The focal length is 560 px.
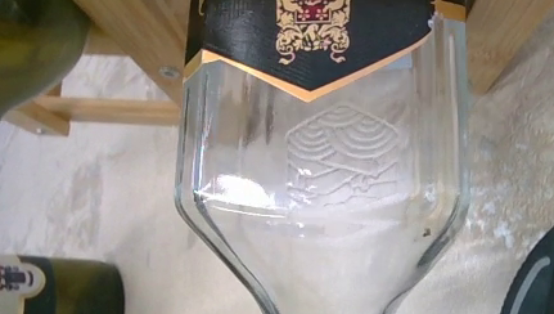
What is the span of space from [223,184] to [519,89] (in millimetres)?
123

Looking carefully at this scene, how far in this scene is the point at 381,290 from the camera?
0.115 meters

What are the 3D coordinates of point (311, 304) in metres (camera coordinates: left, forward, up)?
(-0.007, 0.115, -0.031)

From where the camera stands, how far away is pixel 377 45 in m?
0.117

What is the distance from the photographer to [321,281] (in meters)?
0.114

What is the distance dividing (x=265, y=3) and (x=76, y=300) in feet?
1.067

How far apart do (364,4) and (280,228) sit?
50mm

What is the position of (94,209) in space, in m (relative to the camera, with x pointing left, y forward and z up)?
(0.152, 0.486, -0.045)

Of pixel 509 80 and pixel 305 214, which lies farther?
pixel 509 80

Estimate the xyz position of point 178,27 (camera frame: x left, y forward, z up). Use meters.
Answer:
(0.028, 0.167, 0.037)

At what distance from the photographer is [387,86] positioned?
116 mm

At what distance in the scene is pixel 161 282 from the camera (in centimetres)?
37.0

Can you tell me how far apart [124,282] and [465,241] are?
0.291m

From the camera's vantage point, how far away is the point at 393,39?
0.384 ft

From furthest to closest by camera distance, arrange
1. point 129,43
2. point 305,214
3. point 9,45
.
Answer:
1. point 129,43
2. point 9,45
3. point 305,214

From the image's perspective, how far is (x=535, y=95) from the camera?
0.603 feet

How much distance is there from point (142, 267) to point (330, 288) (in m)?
0.305

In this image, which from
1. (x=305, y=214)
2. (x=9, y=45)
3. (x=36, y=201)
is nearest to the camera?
(x=305, y=214)

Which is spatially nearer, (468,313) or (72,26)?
(72,26)

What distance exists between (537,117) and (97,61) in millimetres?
449

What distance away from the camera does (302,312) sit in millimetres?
115

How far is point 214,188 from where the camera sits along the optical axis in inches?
4.71
